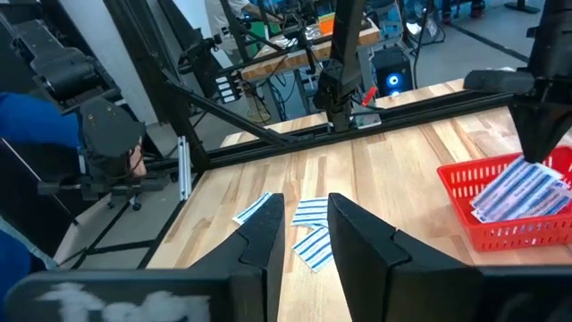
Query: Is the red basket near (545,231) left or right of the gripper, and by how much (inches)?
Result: right: 10.3 inches
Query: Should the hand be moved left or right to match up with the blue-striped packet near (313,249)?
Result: right
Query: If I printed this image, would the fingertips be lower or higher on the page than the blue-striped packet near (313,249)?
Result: higher
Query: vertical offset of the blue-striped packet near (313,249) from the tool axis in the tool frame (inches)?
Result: down: 8.5 inches
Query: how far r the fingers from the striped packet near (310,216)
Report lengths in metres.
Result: 0.385 metres
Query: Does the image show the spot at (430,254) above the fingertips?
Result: no
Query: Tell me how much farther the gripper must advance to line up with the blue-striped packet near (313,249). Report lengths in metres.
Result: 0.254 metres
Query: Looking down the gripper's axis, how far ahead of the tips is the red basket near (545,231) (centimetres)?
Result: 15.9 centimetres
